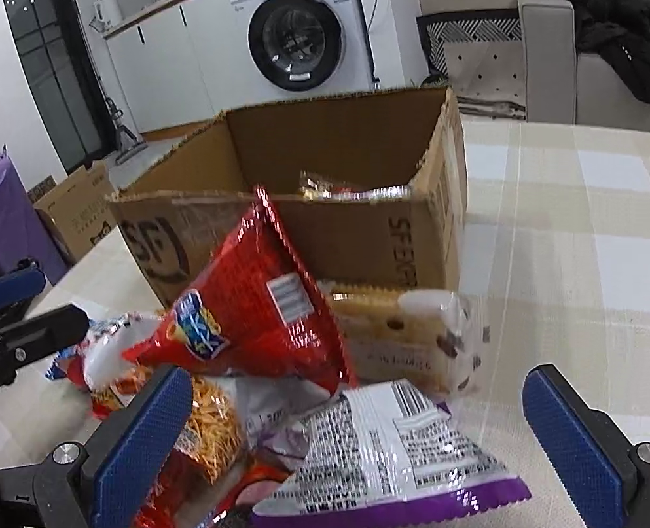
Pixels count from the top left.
> Give me the range from the camera to the spot at pixel x=212, y=212.
0.2 m
> What's the depth of the spot at pixel x=497, y=110 in this frame?
1.7 m
> i need the depth for the spot at pixel x=211, y=89
2.2 m
> Estimate depth: the spot at pixel x=172, y=86.
2.3 m
